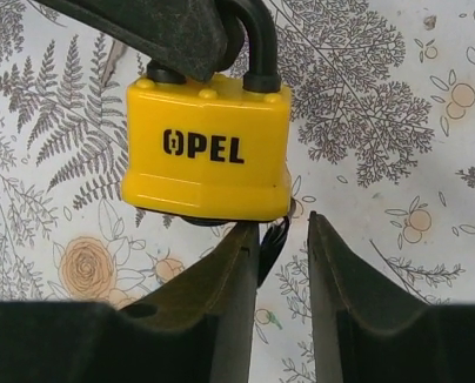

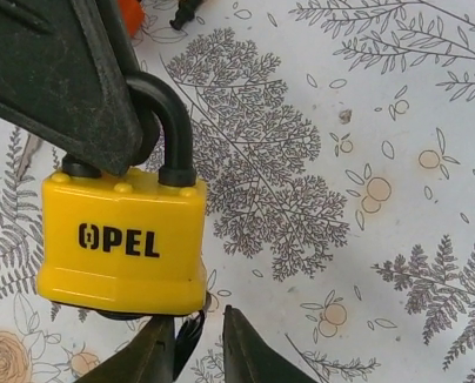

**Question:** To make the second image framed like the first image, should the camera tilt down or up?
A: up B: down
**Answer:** B

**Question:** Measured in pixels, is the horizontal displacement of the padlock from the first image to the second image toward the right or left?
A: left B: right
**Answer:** A

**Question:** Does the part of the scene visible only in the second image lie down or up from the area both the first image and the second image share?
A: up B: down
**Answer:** A

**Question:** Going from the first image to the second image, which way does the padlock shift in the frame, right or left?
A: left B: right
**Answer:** A

